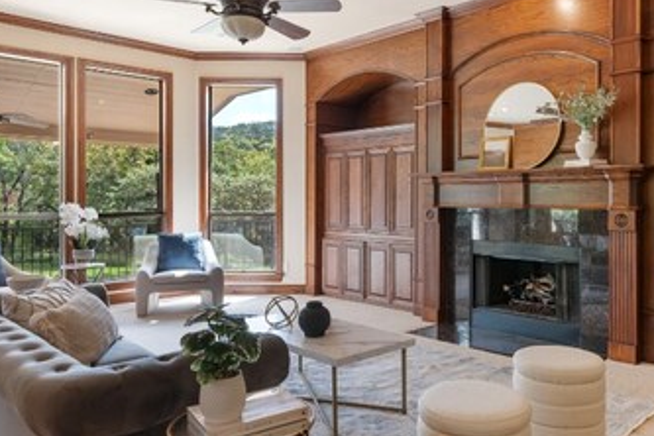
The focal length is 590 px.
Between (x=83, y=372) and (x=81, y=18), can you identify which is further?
(x=81, y=18)

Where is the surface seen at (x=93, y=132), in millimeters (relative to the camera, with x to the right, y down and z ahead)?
(-2574, -966, 6983)

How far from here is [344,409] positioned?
3.51 meters

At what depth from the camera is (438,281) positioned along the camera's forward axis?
5.70m

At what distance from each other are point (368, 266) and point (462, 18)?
9.44ft

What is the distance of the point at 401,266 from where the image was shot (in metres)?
6.38

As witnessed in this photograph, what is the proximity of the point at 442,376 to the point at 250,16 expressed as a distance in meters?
2.64

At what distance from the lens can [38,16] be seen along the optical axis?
20.9ft

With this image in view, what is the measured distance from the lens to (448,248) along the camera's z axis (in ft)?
18.8

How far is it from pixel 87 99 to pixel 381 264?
12.3 feet

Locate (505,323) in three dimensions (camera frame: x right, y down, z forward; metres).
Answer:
(1.59, 0.93, 5.13)

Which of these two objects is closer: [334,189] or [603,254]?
[603,254]

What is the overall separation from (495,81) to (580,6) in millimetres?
986

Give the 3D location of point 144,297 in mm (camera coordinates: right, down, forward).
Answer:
(-1797, 792, 6259)

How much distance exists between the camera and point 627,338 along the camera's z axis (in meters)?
4.20

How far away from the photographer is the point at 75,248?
6651mm

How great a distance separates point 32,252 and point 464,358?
475 cm

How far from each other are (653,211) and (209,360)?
3627 mm

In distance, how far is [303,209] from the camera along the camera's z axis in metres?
7.48

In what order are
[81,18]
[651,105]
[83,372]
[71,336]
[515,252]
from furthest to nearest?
[81,18] → [515,252] → [651,105] → [71,336] → [83,372]

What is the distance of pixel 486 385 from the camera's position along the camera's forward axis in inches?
92.6

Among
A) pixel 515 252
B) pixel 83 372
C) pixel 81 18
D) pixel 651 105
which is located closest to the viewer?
pixel 83 372

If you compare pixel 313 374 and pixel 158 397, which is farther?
pixel 313 374
